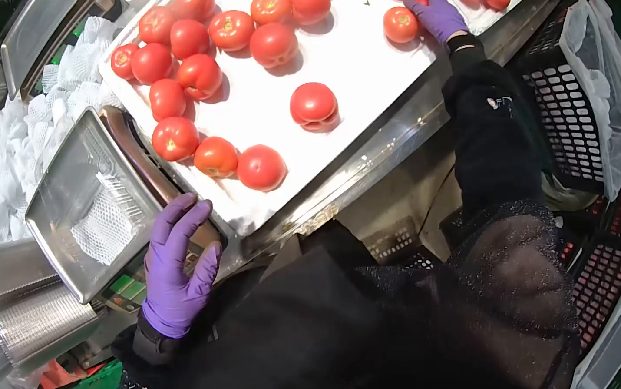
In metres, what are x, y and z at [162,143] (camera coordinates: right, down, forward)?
(-0.212, -0.072, 0.339)

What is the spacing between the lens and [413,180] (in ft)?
4.157

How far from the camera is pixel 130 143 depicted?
0.382 m

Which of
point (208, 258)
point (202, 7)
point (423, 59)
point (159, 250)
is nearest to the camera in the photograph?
point (159, 250)

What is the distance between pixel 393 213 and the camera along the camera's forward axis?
1290 mm

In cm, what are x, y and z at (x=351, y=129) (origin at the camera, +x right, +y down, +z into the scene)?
(6.7, -10.1, 41.3)

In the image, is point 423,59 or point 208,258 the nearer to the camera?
point 208,258

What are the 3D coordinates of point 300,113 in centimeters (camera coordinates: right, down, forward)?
(-1.3, -11.4, 36.6)

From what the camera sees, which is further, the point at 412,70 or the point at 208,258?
the point at 412,70

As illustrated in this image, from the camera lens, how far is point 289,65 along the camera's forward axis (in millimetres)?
400

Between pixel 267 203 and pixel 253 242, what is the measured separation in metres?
0.109

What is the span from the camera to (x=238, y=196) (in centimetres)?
42.3

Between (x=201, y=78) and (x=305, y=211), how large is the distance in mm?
286

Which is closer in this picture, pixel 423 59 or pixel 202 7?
pixel 202 7

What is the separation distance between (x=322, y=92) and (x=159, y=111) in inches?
9.82

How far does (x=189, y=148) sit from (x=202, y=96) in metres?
0.088

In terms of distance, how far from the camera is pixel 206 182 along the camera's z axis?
0.411 meters

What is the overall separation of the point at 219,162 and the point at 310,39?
0.850ft

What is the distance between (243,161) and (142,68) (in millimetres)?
232

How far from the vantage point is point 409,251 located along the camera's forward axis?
1.345 metres

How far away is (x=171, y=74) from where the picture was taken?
1.259 ft

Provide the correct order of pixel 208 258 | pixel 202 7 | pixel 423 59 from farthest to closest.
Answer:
pixel 423 59 > pixel 202 7 > pixel 208 258

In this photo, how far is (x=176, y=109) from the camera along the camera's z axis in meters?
0.361
